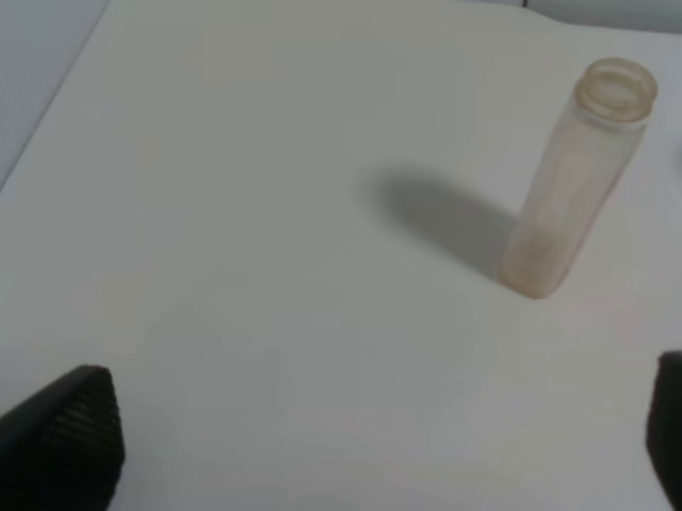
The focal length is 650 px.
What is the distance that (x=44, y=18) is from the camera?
1.541 ft

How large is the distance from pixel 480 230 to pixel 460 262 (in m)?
0.031

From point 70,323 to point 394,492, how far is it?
0.194m

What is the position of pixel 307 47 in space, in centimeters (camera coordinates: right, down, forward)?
(-2.7, -16.7, 53.1)

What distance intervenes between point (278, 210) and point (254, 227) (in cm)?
2.1

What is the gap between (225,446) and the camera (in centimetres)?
31.0

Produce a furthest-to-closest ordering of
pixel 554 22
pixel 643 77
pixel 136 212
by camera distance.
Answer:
pixel 554 22 > pixel 136 212 > pixel 643 77

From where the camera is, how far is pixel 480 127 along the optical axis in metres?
0.475

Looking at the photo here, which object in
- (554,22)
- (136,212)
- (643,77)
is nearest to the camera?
(643,77)

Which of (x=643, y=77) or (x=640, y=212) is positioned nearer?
(x=643, y=77)

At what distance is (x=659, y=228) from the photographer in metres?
0.415

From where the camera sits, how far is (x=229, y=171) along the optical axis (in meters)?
0.439

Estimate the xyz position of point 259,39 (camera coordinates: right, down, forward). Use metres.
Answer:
(-0.066, -0.175, 0.537)

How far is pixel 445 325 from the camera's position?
1.181ft

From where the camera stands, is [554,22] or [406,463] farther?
[554,22]

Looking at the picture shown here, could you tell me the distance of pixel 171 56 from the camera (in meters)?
0.521

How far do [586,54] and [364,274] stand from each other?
299 mm

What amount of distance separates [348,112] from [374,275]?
155mm

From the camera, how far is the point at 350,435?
0.315 meters

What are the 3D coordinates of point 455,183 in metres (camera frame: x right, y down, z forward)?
(0.078, -0.046, 0.436)

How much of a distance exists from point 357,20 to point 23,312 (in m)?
0.360

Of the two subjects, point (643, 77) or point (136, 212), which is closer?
point (643, 77)

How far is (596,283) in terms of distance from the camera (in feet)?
1.256
